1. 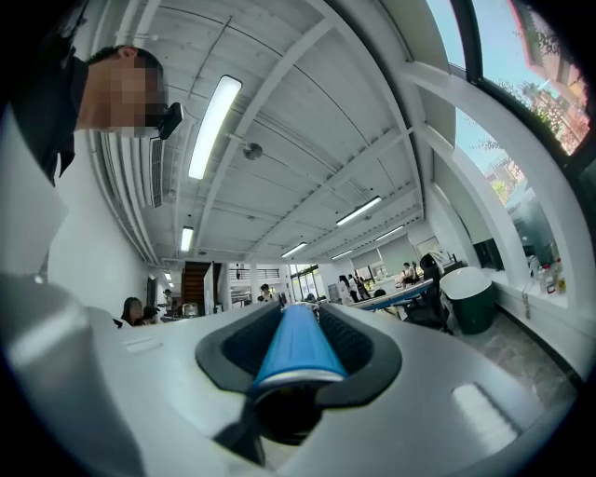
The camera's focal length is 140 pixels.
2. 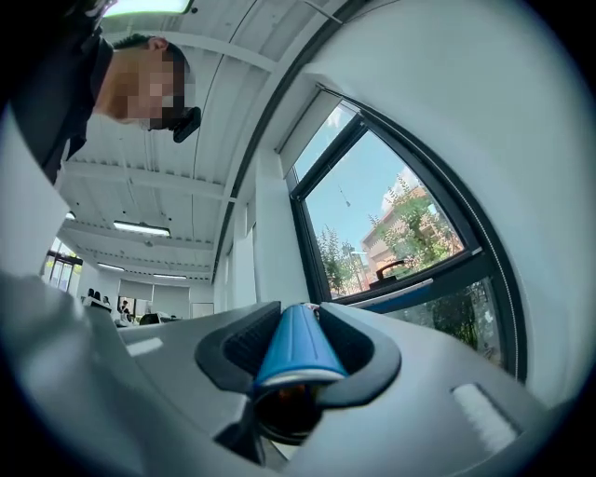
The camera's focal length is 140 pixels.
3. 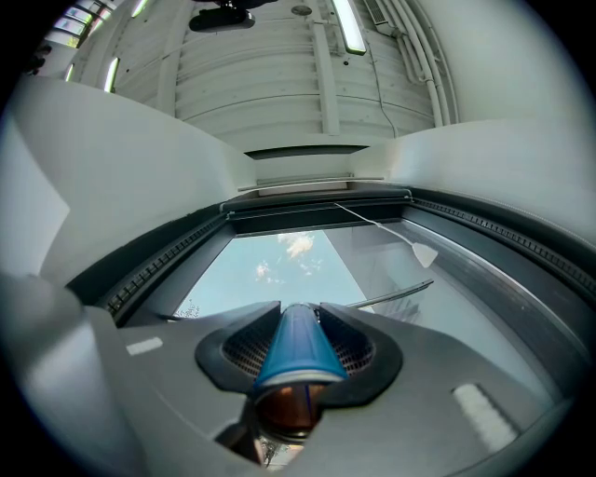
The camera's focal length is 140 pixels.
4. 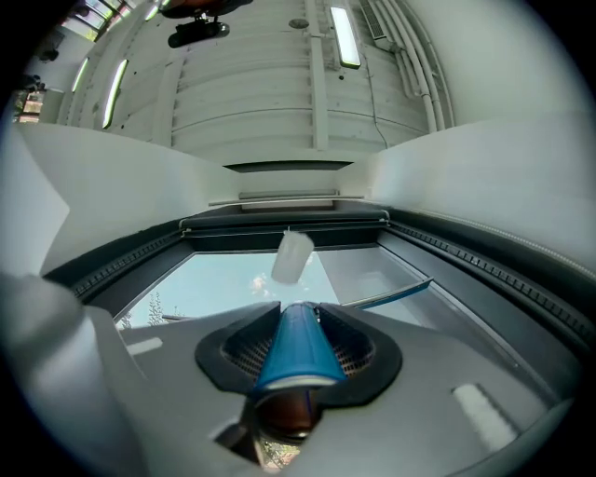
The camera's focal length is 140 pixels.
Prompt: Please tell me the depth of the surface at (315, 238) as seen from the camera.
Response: 0.4 metres.

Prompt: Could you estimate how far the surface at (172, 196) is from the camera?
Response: 0.4 metres.

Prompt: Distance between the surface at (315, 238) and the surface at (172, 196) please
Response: 0.5 metres.

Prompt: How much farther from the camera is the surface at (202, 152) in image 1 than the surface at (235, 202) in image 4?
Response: 0.6 metres.

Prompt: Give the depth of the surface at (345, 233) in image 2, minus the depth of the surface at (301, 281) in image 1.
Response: -3.4 metres.

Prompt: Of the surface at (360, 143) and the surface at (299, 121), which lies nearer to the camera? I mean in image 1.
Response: The surface at (299, 121).

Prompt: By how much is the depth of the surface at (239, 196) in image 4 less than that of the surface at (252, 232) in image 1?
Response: 2.5 metres.

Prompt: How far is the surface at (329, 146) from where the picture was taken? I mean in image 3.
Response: 1.1 metres.

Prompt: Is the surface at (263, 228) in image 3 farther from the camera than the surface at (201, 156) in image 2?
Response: No.

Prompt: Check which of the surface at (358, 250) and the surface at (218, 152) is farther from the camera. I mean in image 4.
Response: The surface at (218, 152).

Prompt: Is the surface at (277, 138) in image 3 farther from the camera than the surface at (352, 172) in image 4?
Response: Yes.

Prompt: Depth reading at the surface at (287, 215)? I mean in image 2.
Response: 0.9 metres.

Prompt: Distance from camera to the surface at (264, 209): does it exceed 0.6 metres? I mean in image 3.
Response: No.

